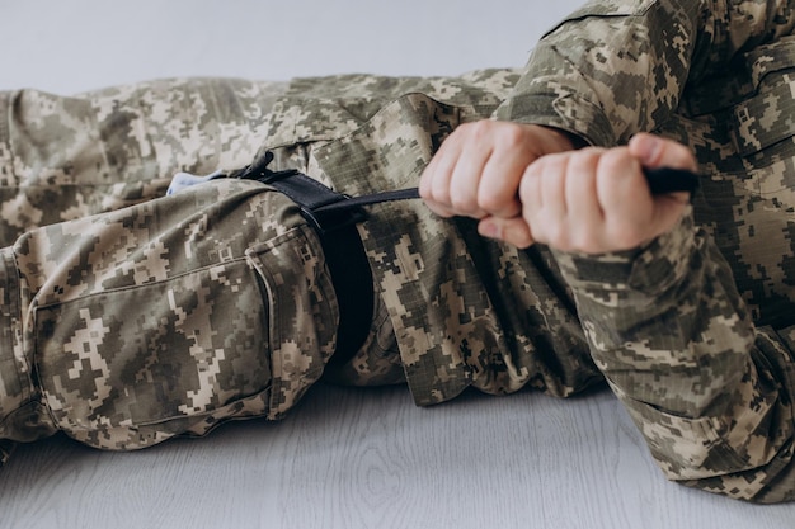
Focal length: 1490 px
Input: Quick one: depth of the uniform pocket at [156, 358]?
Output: 97.9cm
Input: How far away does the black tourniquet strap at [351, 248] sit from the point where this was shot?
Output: 100.1cm
